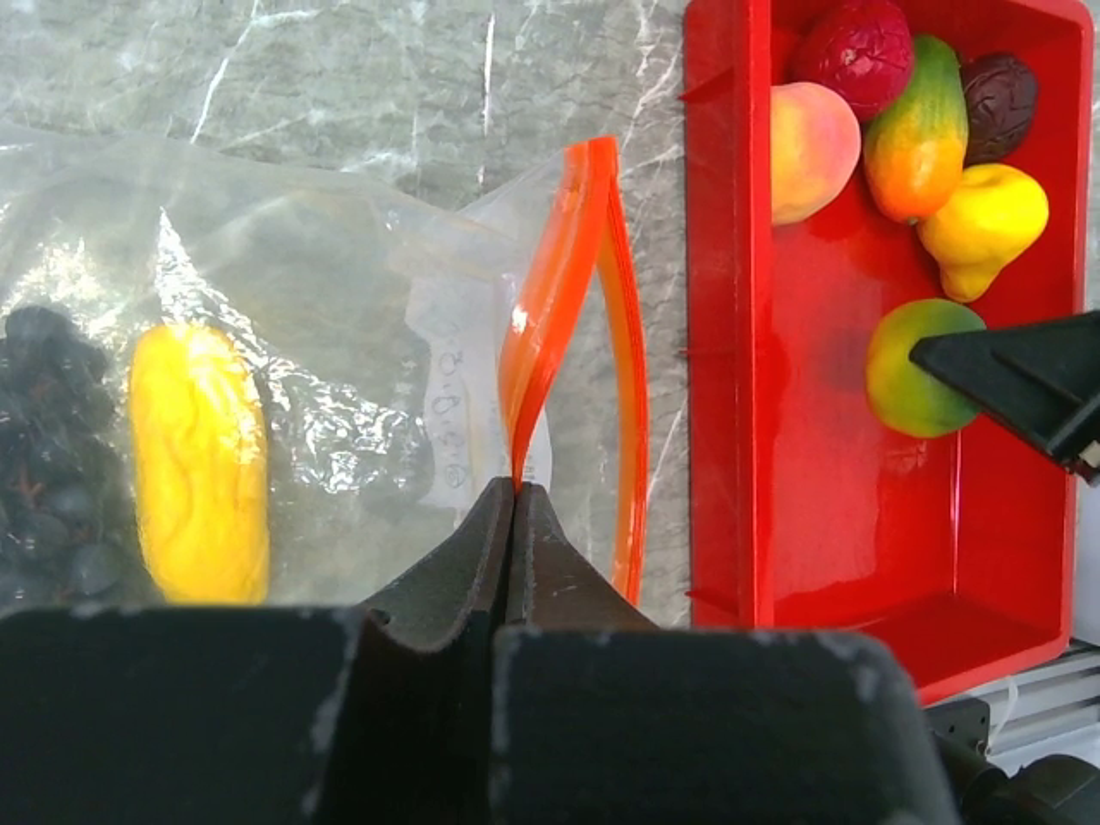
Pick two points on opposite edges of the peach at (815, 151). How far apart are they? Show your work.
Physical size ≈ 6.5 cm
Endpoints: (815, 85), (815, 212)
Apparent size = 212 - 85 = 127 px
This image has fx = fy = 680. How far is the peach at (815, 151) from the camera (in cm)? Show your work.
Depth = focal length * physical size / apparent size = 680 * 6.5 / 127 = 34.8 cm
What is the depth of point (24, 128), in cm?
26.2
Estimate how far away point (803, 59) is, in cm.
38.5
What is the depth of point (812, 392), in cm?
44.7
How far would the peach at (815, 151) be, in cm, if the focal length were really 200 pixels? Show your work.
Depth = focal length * physical size / apparent size = 200 * 6.5 / 127 = 10.2 cm
